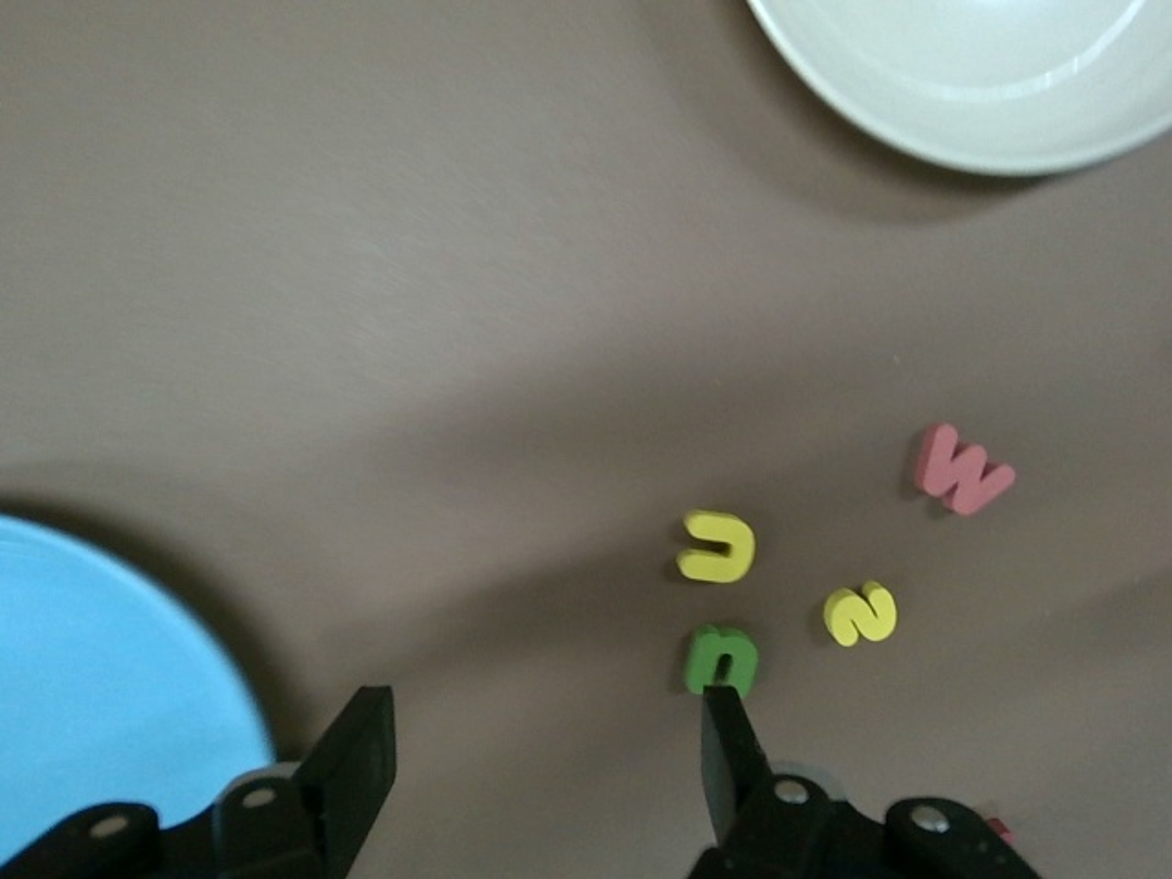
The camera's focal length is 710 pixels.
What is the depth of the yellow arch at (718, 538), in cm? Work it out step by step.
Physical size: about 2.4 cm
Opposite edges: (713, 581), (721, 514)
Apparent size = sqrt((721 - 713)^2 + (581 - 514)^2) = 67 px
Depth = focal length * physical size / apparent size = 710 * 2.4 / 67 = 25.4 cm
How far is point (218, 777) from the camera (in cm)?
23.8
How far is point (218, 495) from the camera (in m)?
0.23
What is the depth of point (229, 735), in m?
0.23
